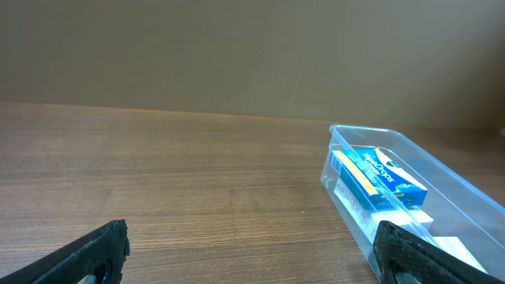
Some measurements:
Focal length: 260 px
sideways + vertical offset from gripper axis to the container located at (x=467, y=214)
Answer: Right by 265 mm; down by 145 mm.
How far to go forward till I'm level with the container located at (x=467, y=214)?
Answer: 172 mm.
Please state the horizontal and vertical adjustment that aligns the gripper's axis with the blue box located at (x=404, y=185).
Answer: Right by 195 mm; down by 121 mm.
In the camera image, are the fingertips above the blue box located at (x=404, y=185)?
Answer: No.
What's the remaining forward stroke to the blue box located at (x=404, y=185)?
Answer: 199 mm.
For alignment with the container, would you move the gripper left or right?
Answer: Right.
